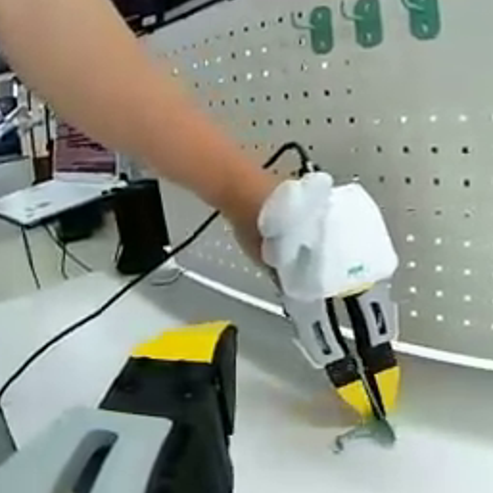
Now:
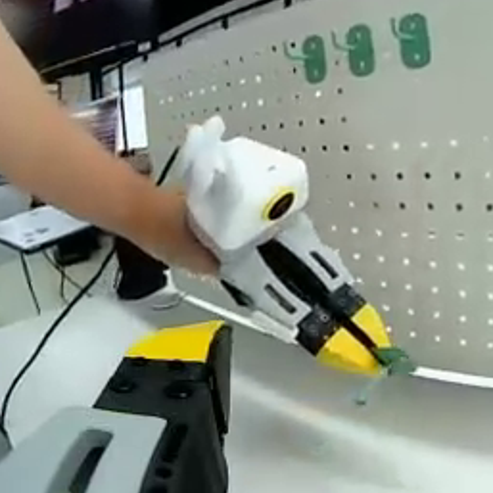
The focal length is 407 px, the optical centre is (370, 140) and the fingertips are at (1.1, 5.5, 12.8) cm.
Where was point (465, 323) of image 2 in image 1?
[469, 302]
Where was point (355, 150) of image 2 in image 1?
[361, 123]
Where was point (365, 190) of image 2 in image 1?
[371, 164]
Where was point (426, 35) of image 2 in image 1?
[436, 7]
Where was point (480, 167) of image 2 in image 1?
[489, 143]
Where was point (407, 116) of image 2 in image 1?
[415, 88]
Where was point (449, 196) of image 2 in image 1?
[456, 172]
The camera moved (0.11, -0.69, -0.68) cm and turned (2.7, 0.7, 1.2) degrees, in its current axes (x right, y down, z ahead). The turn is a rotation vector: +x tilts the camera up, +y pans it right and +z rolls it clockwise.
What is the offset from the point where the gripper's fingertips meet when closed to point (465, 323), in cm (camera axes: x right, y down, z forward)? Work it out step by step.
Match in image 1: (469, 302)
Lens distortion: too large to triangulate
Depth ≈ 32.9 cm
Right of the camera ≈ 8.4 cm
Down from the camera ≈ 16.3 cm
Offset = (right, down, depth) - fingertips = (8.4, 16.3, 32.9) - (1.1, 5.5, 12.8) = (7.3, 10.8, 20.1) cm
Between the fingers? no
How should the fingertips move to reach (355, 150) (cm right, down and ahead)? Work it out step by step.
Match in image 1: (361, 123)
Lens distortion: small
Corrected for the turn = (361, 123) rotated by (-2.7, -0.7, -1.2) degrees = (356, 142)
Disparity in y = 142 - 150 = -8 px, too small to triangulate
Depth ≈ 36.4 cm
Right of the camera = (x - centre x) × depth / focal length = (355 - 370) × 36.4 / 407 = -1.3 cm
Down from the camera = (y - centre y) × depth / focal length = (150 - 140) × 36.4 / 407 = 0.9 cm
Offset = (right, down, depth) - fingertips = (-1.3, 0.9, 36.4) - (1.1, 5.5, 12.8) = (-2.4, -4.6, 23.6) cm
Between the fingers? no
